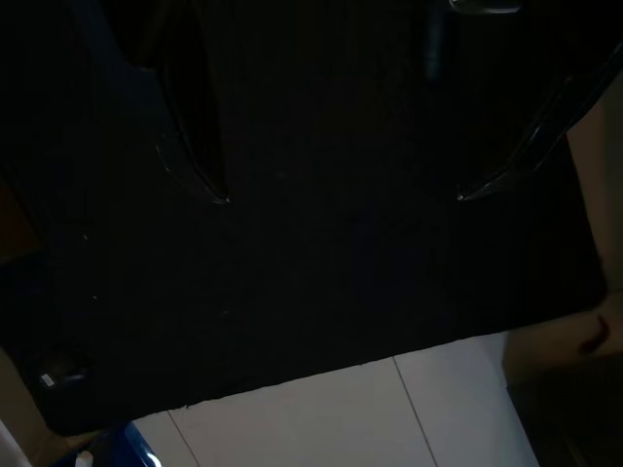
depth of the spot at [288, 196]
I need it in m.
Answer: The z-distance from the camera to the spot at [288, 196] is 0.661 m.
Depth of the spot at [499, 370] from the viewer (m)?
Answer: The range from the camera to the spot at [499, 370] is 0.685 m.
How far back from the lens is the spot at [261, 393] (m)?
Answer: The scene depth at the spot at [261, 393] is 0.797 m.
